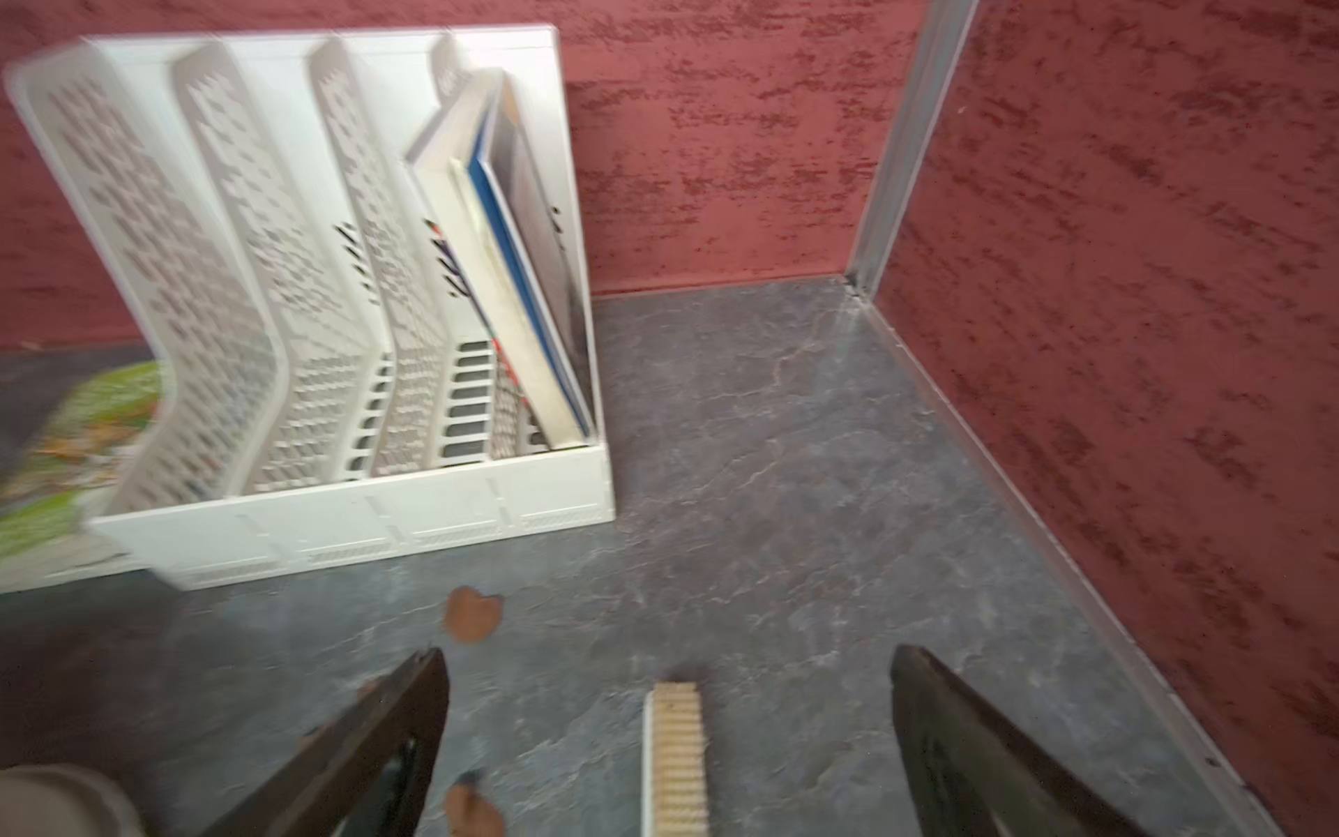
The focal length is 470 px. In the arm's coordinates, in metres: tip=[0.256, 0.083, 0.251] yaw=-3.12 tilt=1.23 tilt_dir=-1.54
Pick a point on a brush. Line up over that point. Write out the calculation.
Brush: pixel (674, 754)
Going straight down, the gripper lands at: (677, 815)
Offset right in the image ≈ -0.001 m
Offset up in the image ≈ 0.025 m
Image right, in the arm's axes = (cos(yaw), sin(yaw)) = (cos(-3.12), sin(-3.12)) = (-1.000, -0.022)
Image up, in the arm's axes = (-sin(yaw), cos(yaw)) = (0.022, -1.000)
Move = offset right * image right + offset up * image up = -0.001 * (-1.000, -0.022) + 0.025 * (0.022, -1.000) = (0.002, -0.025) m
Target = tip + move = (0.256, 0.083) + (0.002, -0.025) = (0.258, 0.058) m
Distance to move = sqrt(0.002^2 + (-0.025)^2) = 0.025 m
Already lined up (within 0.02 m)? 0.025 >= 0.02, so no
